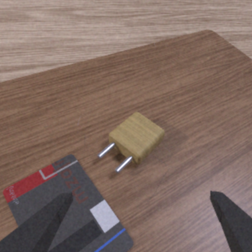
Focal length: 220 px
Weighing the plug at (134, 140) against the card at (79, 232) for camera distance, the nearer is the card.
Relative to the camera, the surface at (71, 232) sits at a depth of 14.8cm.
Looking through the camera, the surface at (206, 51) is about 29.4cm away.
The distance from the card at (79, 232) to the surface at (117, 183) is 4.2cm.
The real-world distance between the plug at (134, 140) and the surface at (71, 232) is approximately 7.8cm.
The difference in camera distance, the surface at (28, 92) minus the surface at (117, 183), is 5.6cm.
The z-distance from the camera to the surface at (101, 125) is 20.6cm.
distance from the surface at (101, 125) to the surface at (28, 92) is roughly 8.2cm
